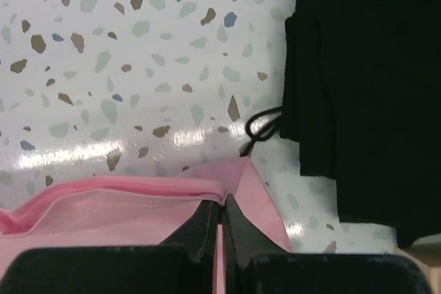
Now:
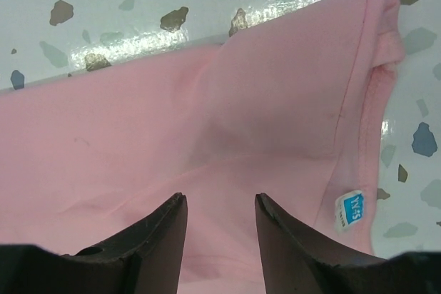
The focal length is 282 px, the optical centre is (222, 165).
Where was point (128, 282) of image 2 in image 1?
on the gripper
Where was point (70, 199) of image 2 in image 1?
out of view
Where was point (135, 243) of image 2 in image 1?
on the gripper
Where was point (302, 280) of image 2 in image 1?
on the gripper
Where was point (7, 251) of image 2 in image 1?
on the gripper
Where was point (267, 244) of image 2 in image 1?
on the gripper
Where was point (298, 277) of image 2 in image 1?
on the gripper
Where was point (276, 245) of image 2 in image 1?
on the gripper
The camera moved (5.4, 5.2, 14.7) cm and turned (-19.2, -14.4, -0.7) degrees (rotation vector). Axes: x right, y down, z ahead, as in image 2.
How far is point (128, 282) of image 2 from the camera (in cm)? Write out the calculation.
In image 1: it moves with the camera, so can't triangulate
Depth by eye: about 6.1 cm
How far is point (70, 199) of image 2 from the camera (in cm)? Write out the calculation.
In image 1: out of view, so can't triangulate
Depth by eye: about 24.6 cm
